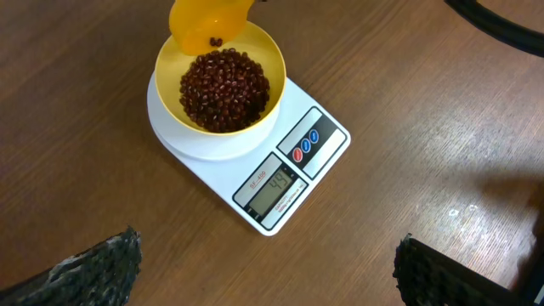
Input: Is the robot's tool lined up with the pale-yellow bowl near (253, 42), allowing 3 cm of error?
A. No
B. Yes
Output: A.
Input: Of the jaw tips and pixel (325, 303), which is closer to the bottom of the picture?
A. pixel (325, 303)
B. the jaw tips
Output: A.
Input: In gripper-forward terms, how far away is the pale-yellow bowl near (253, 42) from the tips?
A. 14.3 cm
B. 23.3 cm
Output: B.
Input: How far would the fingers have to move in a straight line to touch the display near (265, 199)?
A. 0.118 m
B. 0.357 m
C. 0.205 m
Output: C.
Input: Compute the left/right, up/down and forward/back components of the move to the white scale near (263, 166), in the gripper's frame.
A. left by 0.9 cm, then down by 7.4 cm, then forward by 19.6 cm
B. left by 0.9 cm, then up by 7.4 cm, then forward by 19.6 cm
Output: A.
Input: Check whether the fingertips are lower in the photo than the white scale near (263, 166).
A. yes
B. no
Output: A.
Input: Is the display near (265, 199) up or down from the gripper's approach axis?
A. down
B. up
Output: A.
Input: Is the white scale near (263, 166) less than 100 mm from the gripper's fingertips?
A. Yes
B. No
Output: B.
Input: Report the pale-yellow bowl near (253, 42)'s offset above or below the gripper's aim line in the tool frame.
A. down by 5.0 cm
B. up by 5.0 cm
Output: B.
